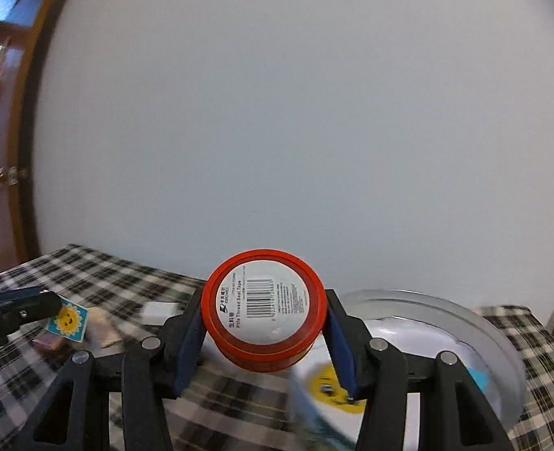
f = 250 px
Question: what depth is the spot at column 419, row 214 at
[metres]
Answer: 0.352 metres.

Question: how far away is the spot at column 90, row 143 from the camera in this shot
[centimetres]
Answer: 46.6 centimetres.

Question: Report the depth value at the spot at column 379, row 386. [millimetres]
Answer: 56 millimetres.

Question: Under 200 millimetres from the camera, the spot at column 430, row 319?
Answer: No.

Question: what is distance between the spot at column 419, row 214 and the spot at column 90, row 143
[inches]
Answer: 28.0 inches.

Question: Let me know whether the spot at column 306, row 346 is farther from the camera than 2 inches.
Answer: Yes.

